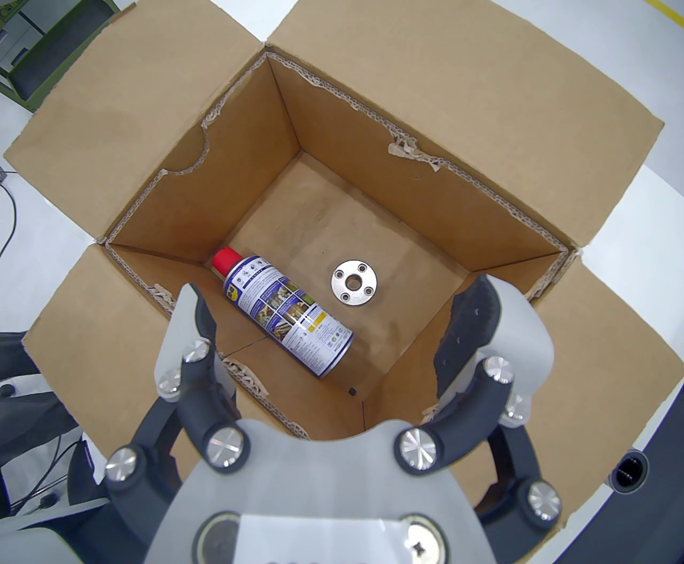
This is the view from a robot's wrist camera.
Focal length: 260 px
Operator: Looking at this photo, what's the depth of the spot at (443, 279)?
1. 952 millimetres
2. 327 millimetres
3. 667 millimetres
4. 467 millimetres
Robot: 2.
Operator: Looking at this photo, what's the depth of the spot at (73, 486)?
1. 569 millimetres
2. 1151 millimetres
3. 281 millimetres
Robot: 1.
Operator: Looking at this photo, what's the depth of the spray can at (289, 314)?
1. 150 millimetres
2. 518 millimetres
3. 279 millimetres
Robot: 3.
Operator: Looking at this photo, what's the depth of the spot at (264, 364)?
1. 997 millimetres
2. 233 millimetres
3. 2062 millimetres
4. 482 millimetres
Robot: 2.
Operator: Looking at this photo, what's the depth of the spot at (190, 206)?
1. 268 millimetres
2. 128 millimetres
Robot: 1.
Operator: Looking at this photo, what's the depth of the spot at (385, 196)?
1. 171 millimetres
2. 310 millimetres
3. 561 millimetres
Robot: 2.
